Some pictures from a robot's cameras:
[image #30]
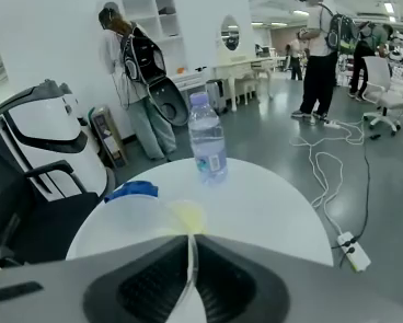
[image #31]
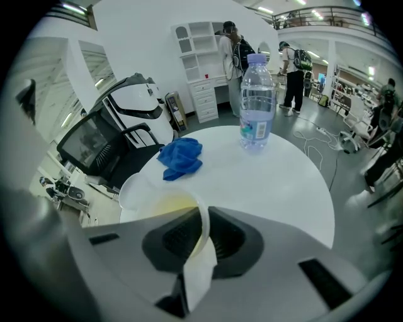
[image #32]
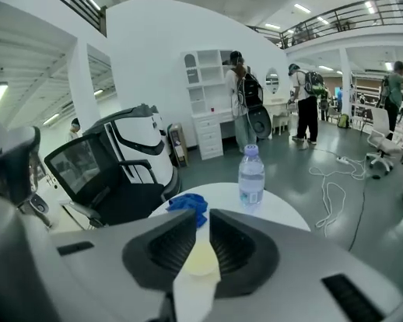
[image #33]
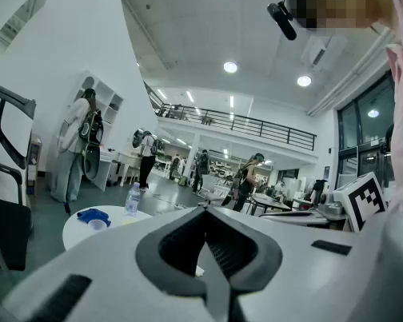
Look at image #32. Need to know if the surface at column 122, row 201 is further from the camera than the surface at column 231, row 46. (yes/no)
No.
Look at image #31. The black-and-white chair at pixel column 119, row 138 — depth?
Looks like 2.3 feet.
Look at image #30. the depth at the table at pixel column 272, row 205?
The depth is 1.0 feet.
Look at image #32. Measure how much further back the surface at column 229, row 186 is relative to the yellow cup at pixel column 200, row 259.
It's 0.7 feet deeper.
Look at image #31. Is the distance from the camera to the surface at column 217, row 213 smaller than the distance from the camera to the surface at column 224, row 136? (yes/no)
Yes.
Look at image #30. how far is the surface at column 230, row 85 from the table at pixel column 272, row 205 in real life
I get 8.0 feet.
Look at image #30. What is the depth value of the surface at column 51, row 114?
Roughly 2.3 feet from the viewpoint.
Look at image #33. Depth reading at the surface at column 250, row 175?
The surface at column 250, row 175 sits about 7.6 feet away.
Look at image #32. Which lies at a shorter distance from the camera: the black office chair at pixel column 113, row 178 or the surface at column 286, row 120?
The black office chair at pixel column 113, row 178, by the look of it.
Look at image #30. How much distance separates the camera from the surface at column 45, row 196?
Looks like 2.6 feet.
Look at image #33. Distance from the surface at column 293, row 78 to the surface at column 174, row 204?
Just about 22.2 feet.
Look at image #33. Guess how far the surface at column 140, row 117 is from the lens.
Looks like 9.5 feet.
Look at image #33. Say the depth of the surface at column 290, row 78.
13.0 feet from the camera.
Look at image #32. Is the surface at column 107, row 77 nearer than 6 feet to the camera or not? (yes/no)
No.
